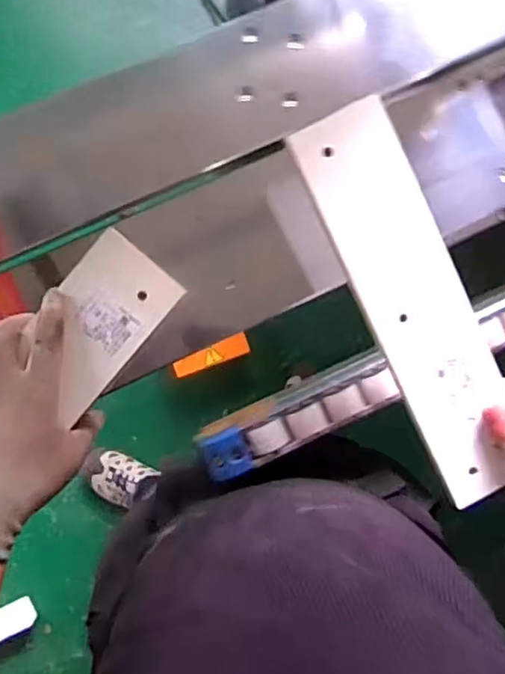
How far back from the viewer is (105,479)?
1332 mm

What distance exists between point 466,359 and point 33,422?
33.6cm

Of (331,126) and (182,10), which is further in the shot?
(182,10)

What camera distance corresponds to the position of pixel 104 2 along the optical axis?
1428 mm

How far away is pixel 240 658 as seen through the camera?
33.6cm

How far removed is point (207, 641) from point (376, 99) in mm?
389

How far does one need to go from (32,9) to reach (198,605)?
148.4 centimetres

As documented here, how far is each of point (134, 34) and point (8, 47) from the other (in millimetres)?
303

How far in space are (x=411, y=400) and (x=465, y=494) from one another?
9.2cm

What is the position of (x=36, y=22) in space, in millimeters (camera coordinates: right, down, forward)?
(-522, -759, 1420)

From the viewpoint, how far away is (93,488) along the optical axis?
1344 mm

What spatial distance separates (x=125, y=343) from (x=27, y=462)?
110 millimetres

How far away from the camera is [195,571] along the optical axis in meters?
0.410

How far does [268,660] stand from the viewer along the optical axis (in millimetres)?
330

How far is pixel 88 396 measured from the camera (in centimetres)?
46.3

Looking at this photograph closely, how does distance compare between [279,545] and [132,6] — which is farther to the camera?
[132,6]

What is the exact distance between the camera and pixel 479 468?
486 mm

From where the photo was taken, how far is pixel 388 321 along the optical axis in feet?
1.518

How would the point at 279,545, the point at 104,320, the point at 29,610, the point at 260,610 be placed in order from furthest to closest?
1. the point at 29,610
2. the point at 104,320
3. the point at 279,545
4. the point at 260,610

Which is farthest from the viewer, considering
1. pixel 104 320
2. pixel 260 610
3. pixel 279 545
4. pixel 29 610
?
pixel 29 610

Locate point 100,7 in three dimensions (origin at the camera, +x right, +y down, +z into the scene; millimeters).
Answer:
(-371, -805, 1432)

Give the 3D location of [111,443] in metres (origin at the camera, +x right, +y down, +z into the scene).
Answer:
(-0.326, 0.248, 1.386)

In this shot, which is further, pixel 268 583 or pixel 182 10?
pixel 182 10
